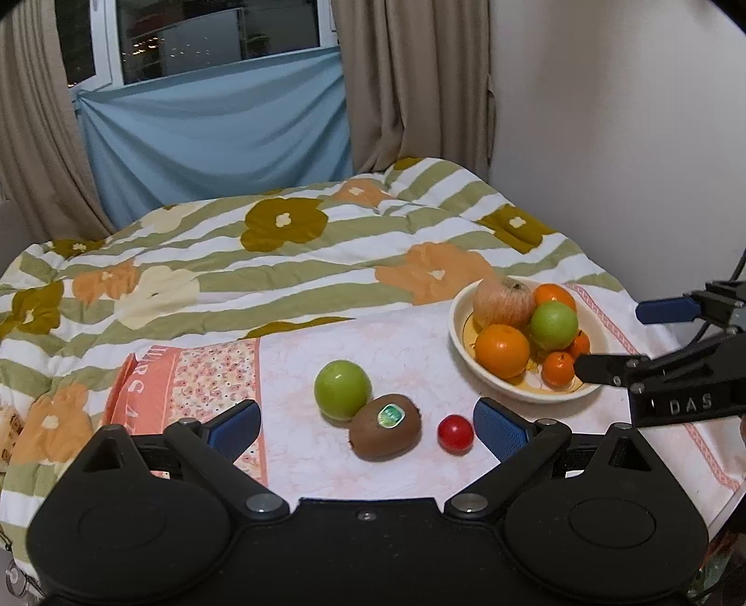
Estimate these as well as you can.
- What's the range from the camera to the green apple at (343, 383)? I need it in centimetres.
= 29.8
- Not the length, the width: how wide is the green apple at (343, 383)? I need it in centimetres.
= 5.2
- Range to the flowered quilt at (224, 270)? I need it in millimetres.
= 814
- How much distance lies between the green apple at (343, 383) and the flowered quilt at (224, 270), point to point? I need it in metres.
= 0.645
